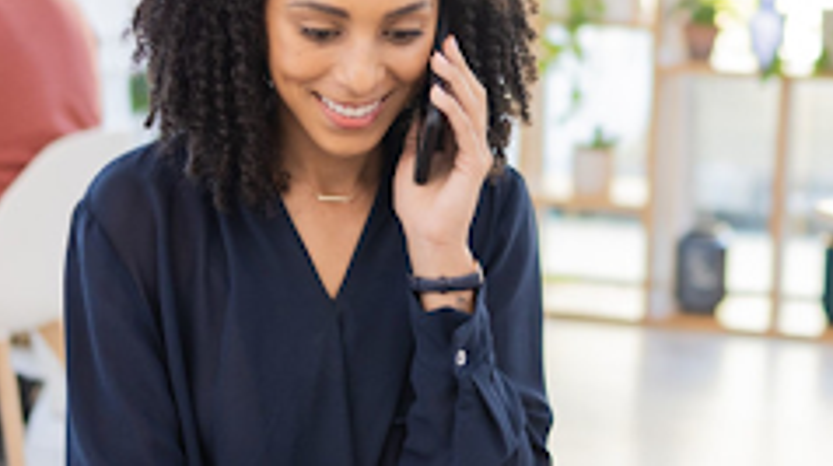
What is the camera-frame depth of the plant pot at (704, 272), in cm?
462.5
